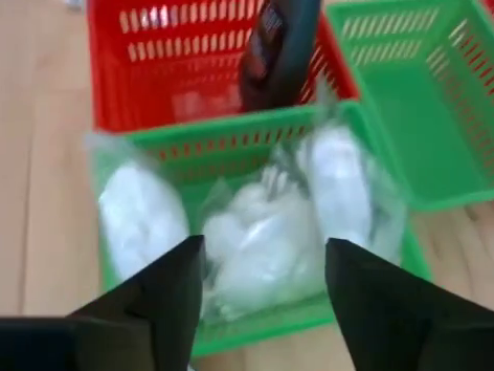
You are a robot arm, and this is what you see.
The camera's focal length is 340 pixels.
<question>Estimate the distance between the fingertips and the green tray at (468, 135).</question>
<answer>Roughly 22.8 cm.</answer>
